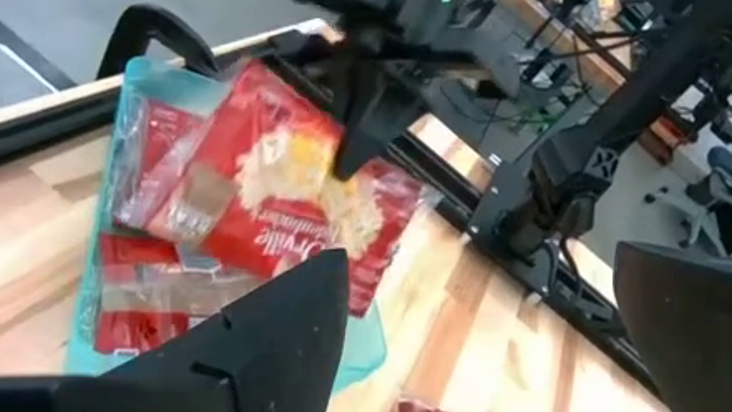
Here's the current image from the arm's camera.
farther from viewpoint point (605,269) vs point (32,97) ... point (32,97)
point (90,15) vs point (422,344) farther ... point (90,15)
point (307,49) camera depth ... 67.8 cm
